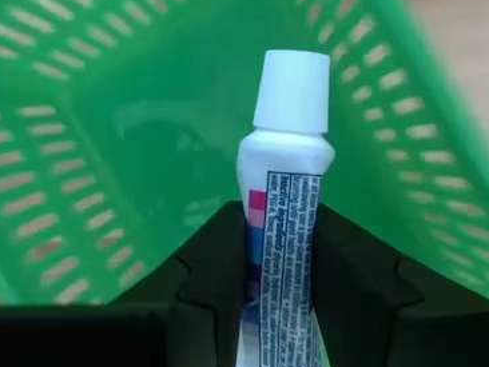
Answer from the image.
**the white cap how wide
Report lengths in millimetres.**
15 millimeters

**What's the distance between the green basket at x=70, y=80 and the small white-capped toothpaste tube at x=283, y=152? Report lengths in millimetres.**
94 millimeters

